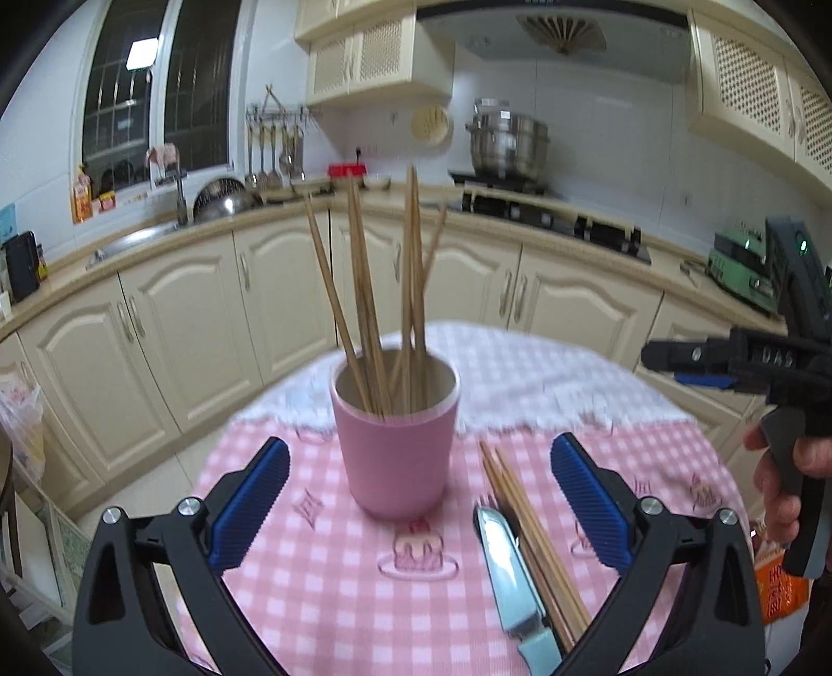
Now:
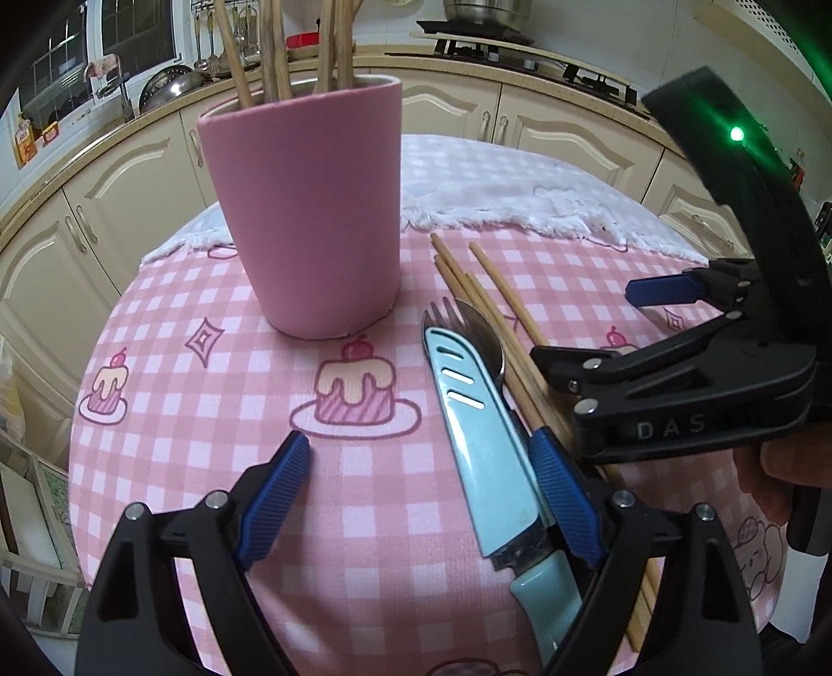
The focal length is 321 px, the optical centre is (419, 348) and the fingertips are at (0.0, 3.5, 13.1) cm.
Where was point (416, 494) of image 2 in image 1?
[454, 608]
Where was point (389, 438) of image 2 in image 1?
[439, 580]
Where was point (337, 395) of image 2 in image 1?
[407, 554]
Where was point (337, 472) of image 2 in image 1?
[408, 597]
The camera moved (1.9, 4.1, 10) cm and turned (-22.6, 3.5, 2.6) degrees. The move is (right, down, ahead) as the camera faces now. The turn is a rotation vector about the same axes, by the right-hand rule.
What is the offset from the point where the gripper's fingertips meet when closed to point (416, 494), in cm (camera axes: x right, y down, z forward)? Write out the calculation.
Same point in image 1: (454, 608)
Lens distortion: too large to triangulate
Depth by eye ≈ 11.2 cm
Right of the camera ≈ -0.1 cm
Down from the camera ≈ 5.5 cm
From the fingertips = (right, down, depth) - fingertips = (-0.1, 5.5, 11.2) - (0.0, 3.5, 13.1) = (-0.1, 2.0, -1.9) cm
Would closing now pinch that exact spot? maybe
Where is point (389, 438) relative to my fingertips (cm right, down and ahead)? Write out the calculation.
Same point in image 1: (439, 580)
Lens distortion: too large to triangulate
Depth by eye ≈ 12.5 cm
Right of the camera = (x - centre x) × depth / focal length = (389 - 419) × 12.5 / 321 = -1.2 cm
Down from the camera = (y - centre y) × depth / focal length = (438 - 348) × 12.5 / 321 = 3.5 cm
From the fingertips = (right, down, depth) - fingertips = (-1.2, 3.5, 12.5) - (0.0, 3.5, 13.1) = (-1.2, 0.0, -0.6) cm
Would closing now pinch that exact spot? yes
